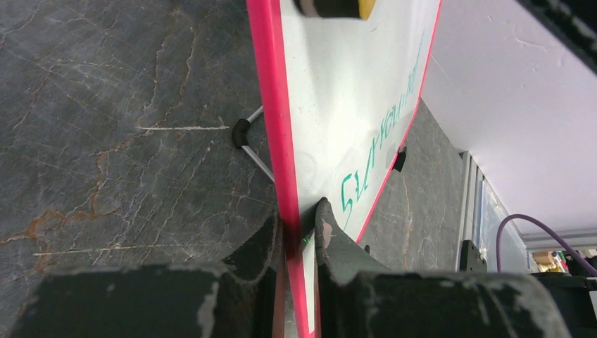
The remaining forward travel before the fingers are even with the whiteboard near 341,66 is 2.8 cm.
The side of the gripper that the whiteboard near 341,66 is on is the right.
